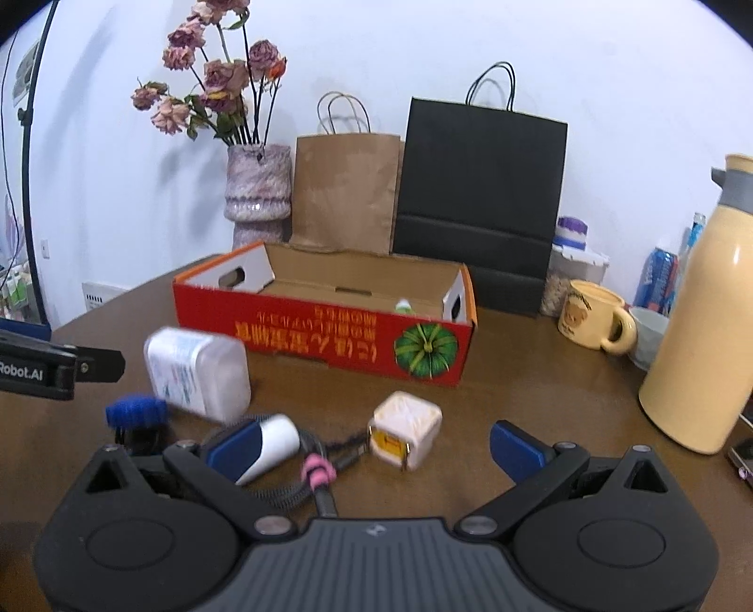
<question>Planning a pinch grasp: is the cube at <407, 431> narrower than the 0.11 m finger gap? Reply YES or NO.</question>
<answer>YES</answer>
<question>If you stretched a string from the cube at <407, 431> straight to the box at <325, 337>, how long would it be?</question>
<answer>about 0.146 m</answer>
